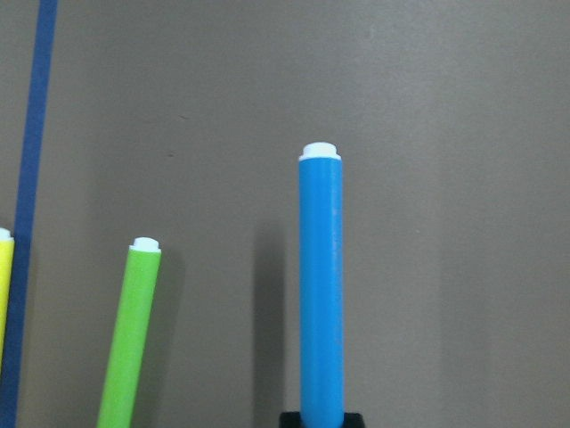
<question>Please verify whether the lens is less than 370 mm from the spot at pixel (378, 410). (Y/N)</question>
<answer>Y</answer>
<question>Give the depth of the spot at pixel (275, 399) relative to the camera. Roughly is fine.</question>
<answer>The spot at pixel (275, 399) sits 203 mm from the camera.</answer>
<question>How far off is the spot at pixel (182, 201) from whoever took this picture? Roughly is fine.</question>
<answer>The spot at pixel (182, 201) is at a depth of 208 mm.</answer>
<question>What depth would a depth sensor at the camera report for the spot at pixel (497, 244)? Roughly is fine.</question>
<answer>In this image, the depth of the spot at pixel (497, 244) is roughly 206 mm.</answer>
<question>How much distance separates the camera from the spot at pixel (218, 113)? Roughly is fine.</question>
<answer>From the lens, the spot at pixel (218, 113) is about 211 mm away.</answer>
